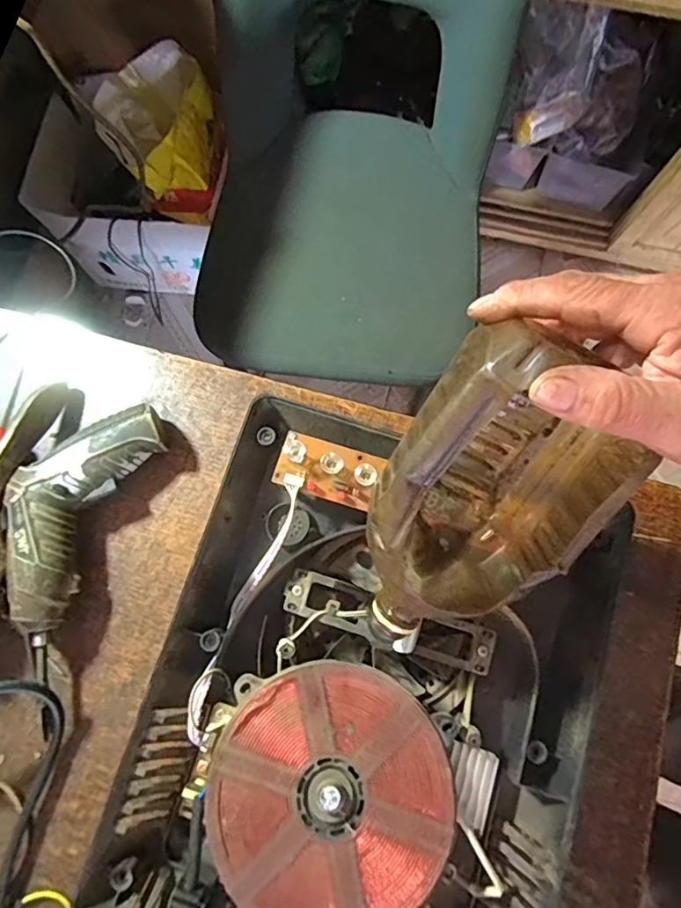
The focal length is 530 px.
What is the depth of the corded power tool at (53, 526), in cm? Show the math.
Edges: (158, 415), (32, 662)
Real size parallel to the image plane ≈ 20.5 cm
Size in the image = √((158 − 32)² + (662 − 415)²) = 277 px
Distance from the camera = focal length × real size / size in the image = 530 × 20.5 / 277 = 39.2 cm
